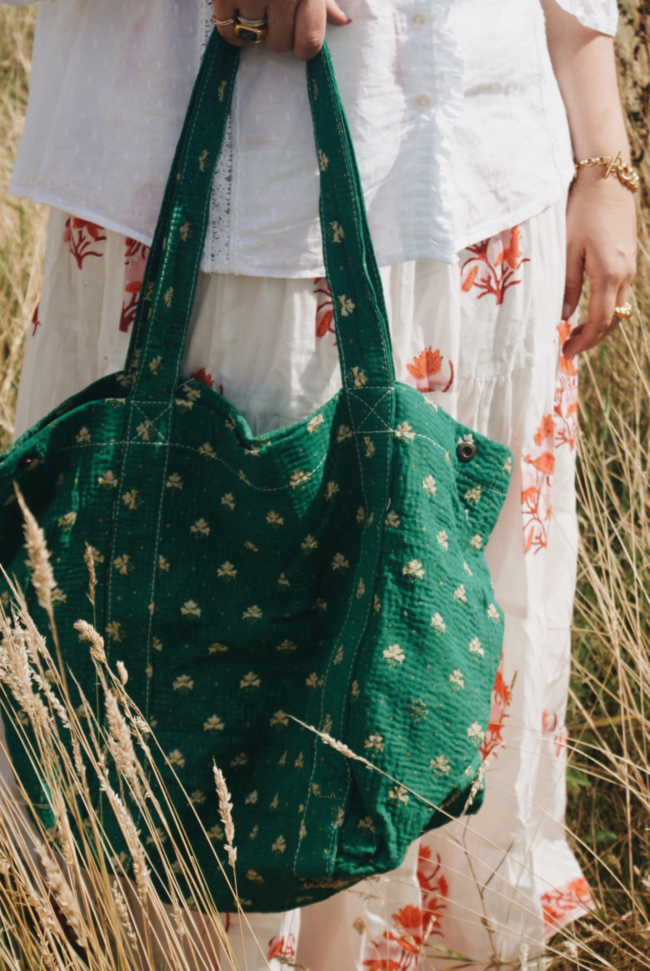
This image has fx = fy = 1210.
Of the two, the gold chain bracelet and the green bag handle at x=194, y=216, the one nearest the camera is the green bag handle.
